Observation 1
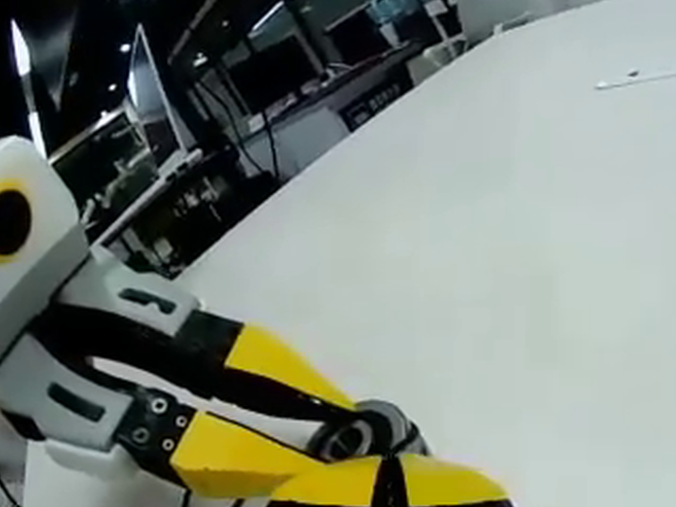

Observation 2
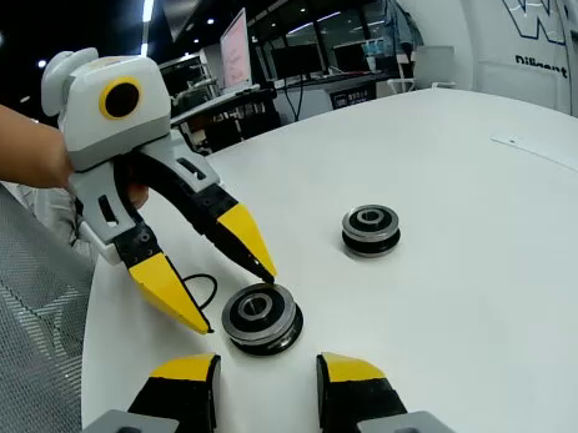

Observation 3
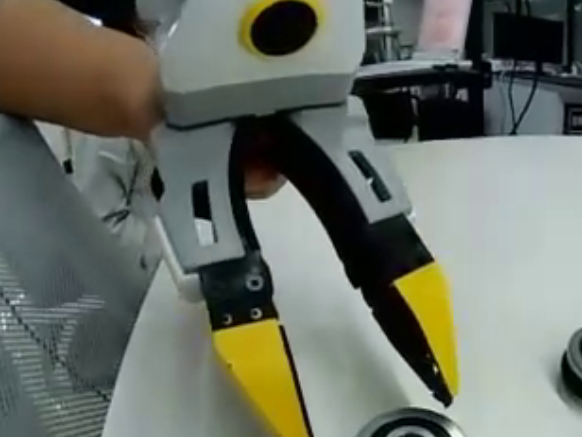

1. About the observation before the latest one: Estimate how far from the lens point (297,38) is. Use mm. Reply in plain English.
It's about 3866 mm away.
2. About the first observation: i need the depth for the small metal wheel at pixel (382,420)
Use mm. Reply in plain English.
Close to 140 mm.
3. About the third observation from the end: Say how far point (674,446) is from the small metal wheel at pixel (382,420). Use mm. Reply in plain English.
My estimate is 91 mm.
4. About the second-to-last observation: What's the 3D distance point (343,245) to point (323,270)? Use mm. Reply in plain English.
About 29 mm apart.
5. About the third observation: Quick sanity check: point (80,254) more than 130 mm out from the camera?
yes
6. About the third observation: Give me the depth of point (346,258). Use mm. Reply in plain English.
That's 151 mm.
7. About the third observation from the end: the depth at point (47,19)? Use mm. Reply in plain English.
Approximately 625 mm.
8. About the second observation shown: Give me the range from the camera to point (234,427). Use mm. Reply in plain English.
The depth is 91 mm.
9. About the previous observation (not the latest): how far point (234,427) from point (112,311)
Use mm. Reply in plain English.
156 mm or so.
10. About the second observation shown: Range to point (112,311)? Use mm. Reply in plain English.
Approximately 180 mm.
